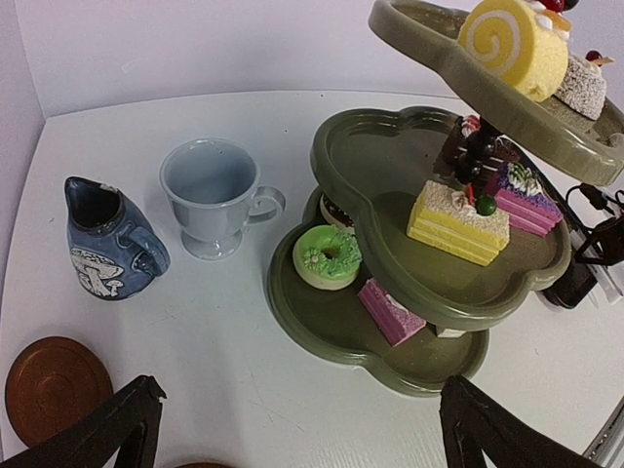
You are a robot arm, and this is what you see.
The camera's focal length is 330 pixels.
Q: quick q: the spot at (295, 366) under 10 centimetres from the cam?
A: No.
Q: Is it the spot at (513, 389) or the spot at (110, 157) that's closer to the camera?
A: The spot at (513, 389).
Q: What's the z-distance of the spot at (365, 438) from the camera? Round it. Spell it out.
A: Twenty-four centimetres.
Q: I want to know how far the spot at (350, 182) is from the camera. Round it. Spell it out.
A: Twenty-four centimetres.
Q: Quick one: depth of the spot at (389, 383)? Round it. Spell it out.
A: Twenty-seven centimetres.
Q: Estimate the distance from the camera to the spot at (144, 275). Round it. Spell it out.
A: Twenty-eight centimetres.
